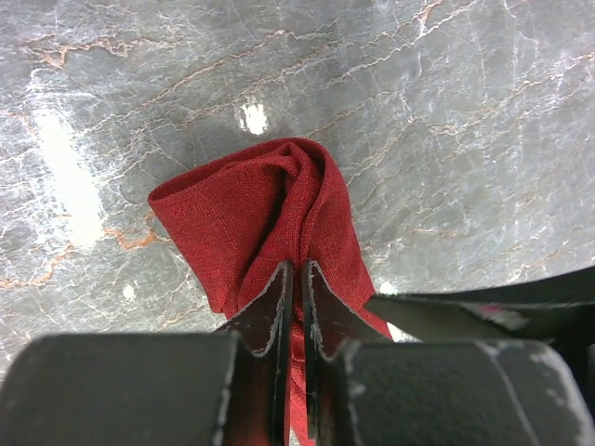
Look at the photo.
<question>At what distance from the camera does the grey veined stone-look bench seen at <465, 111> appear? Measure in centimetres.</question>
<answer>It's roughly 21.5 centimetres from the lens.</answer>
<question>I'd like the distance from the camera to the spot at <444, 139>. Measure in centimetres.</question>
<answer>Close to 21.8 centimetres.</answer>
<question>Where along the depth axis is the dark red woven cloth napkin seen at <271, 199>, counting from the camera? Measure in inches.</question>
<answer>6.4 inches from the camera.</answer>
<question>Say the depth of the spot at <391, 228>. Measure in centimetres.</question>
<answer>About 23.0 centimetres from the camera.</answer>
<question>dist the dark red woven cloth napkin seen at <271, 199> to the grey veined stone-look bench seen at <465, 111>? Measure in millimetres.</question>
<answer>I get 135 millimetres.</answer>
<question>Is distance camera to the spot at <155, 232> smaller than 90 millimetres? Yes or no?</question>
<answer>No.</answer>
